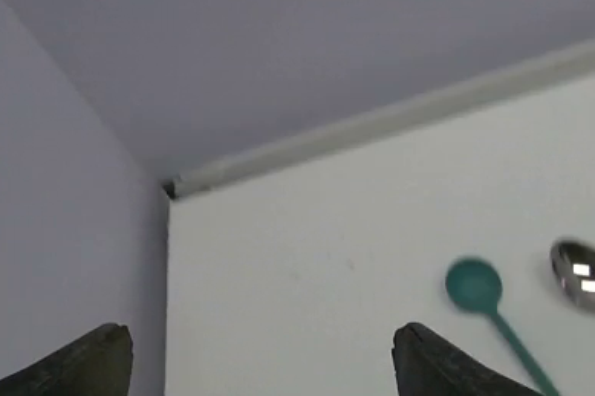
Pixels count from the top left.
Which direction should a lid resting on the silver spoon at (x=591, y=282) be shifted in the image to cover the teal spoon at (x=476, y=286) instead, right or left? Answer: Left
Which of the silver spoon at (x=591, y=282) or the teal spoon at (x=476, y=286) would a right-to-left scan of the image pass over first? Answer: The silver spoon
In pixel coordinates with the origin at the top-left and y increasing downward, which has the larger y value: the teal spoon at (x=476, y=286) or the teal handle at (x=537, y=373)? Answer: The teal handle
